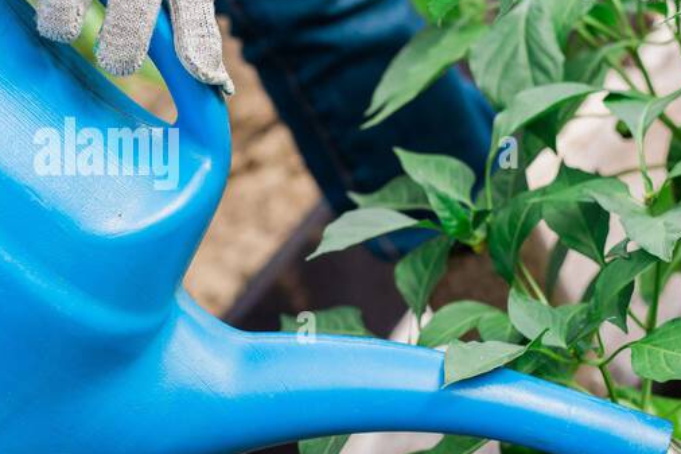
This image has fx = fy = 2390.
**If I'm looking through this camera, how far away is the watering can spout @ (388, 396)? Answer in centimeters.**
approx. 105.6 centimeters

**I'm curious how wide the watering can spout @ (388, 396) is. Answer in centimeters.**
approx. 3.8 centimeters

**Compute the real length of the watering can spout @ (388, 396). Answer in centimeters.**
approx. 22.2 centimeters

